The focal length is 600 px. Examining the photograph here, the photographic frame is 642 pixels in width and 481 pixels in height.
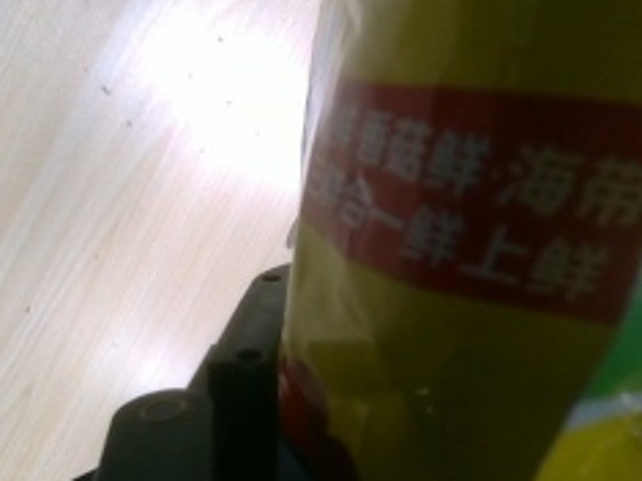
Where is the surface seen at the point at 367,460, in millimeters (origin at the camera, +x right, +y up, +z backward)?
(5, -22, -59)

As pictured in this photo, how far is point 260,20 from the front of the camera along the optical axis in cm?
31.4

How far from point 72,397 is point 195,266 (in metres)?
0.099

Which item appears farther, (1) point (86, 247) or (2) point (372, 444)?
(1) point (86, 247)

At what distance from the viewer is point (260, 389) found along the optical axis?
79 millimetres

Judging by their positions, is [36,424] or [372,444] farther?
[36,424]

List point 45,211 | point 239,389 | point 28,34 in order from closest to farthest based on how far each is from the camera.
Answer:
point 239,389
point 28,34
point 45,211

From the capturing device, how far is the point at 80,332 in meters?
0.305

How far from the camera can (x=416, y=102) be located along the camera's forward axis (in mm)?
51

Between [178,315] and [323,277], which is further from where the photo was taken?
[178,315]

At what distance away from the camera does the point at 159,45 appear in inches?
10.31

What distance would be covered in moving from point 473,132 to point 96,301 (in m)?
0.287

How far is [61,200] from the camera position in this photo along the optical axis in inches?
9.94

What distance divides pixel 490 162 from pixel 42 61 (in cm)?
21.3

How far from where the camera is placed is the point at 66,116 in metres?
0.237

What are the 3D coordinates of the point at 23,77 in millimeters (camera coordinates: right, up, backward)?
(-101, 56, -217)

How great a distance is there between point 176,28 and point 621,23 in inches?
9.85

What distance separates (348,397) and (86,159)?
0.223m

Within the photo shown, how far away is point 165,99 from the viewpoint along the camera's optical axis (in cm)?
27.9

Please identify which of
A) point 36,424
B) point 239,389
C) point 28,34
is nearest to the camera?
point 239,389

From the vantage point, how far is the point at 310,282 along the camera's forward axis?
0.065 metres

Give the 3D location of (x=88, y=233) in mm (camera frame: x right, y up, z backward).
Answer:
(-102, 3, -275)

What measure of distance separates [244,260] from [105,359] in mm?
123
